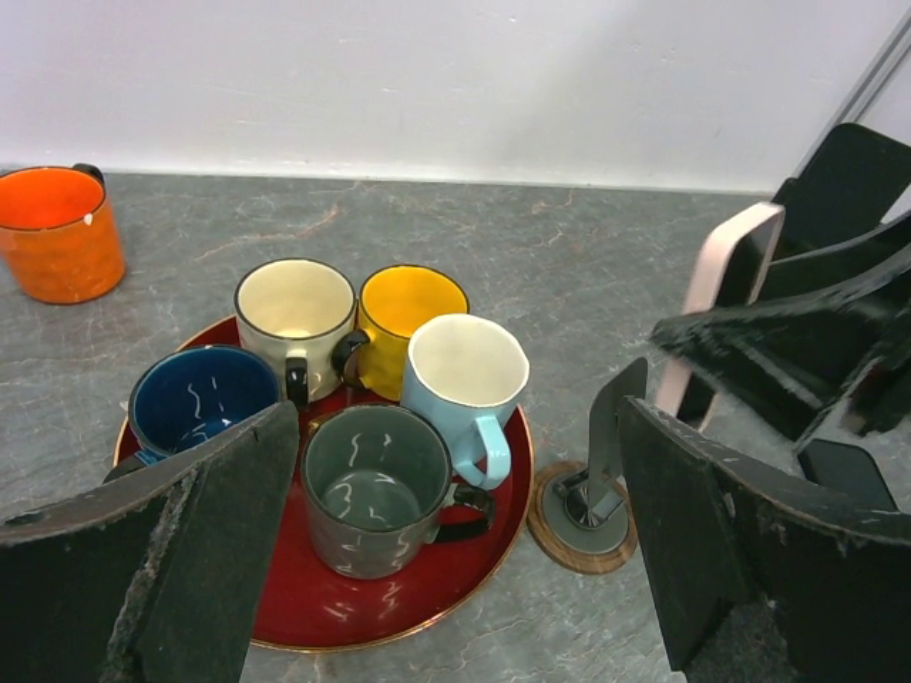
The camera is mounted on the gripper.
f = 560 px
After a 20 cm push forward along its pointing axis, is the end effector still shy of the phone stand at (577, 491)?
No.
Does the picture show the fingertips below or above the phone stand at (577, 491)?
Above.
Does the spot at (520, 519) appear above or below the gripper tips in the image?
Below.
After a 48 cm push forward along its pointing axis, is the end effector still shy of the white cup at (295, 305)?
No.
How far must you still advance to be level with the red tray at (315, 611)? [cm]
Around 1.3 cm.
